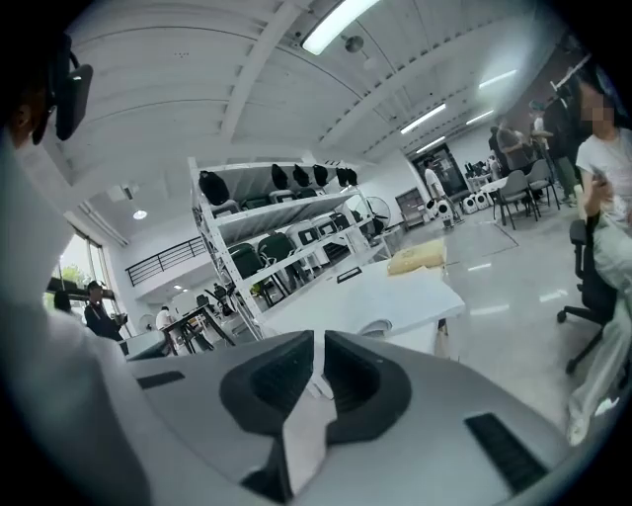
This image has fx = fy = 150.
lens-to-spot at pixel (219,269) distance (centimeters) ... 99.4
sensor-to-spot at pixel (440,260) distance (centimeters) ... 42.4
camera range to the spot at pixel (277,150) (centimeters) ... 199.4
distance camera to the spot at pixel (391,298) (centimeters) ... 41.0
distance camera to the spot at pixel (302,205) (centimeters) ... 131.1
